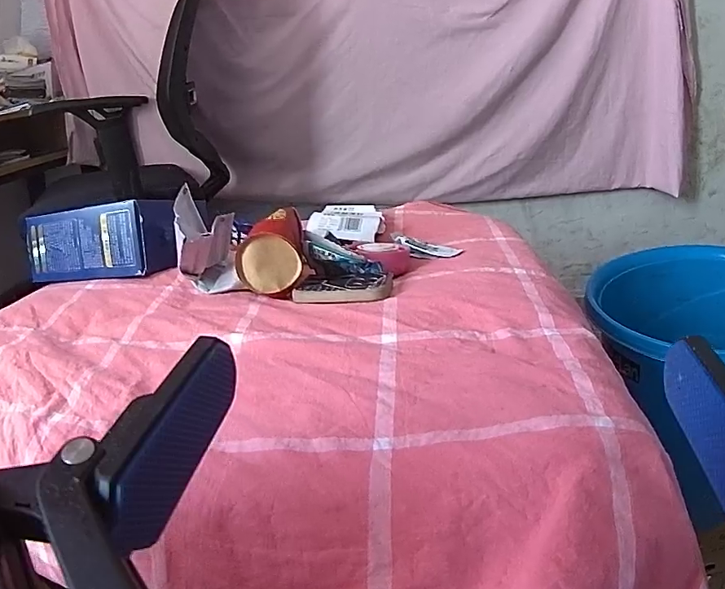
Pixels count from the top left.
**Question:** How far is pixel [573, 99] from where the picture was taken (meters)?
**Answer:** ~1.075 m

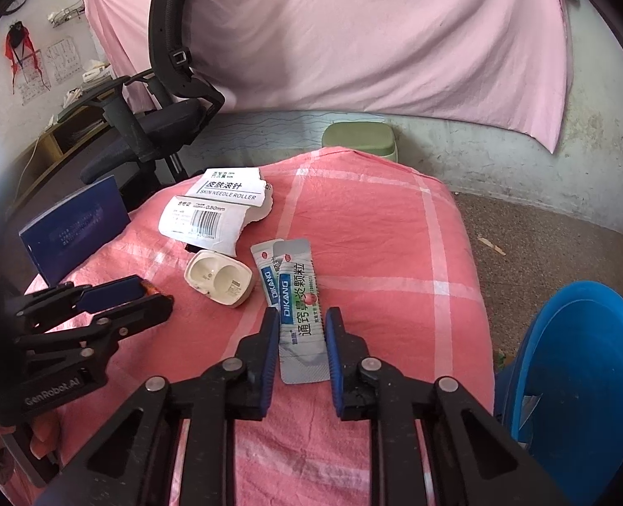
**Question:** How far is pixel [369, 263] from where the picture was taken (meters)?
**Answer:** ~0.140 m

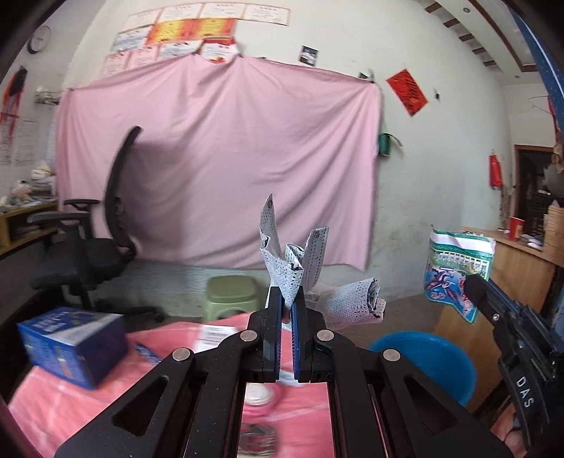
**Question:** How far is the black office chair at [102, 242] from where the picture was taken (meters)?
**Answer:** ~0.733 m

